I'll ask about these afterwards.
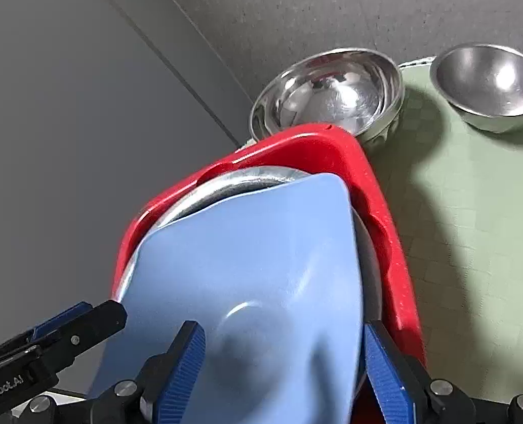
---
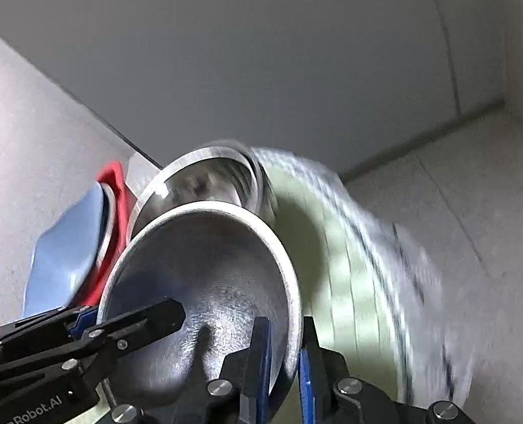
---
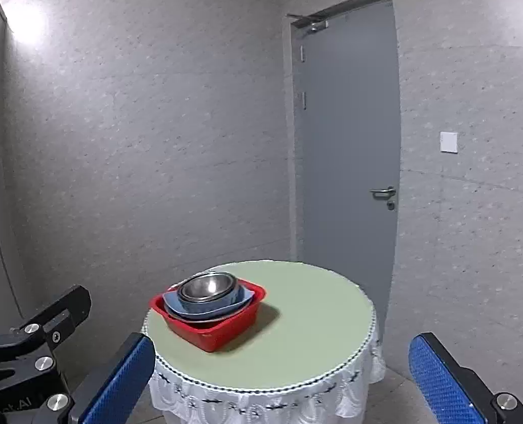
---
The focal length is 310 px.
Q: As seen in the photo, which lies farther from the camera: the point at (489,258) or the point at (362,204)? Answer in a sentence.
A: It's the point at (362,204).
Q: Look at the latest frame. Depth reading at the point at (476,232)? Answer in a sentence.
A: Its depth is about 968 mm.
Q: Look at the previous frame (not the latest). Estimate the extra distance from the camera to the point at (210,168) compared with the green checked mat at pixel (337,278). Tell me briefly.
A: Around 78 mm, I think.
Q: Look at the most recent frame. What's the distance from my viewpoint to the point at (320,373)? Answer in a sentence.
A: I'd estimate 511 mm.
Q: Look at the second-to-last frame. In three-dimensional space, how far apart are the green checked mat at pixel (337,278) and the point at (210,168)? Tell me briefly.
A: ~155 mm
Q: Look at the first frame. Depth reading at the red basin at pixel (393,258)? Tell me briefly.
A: About 143 mm.
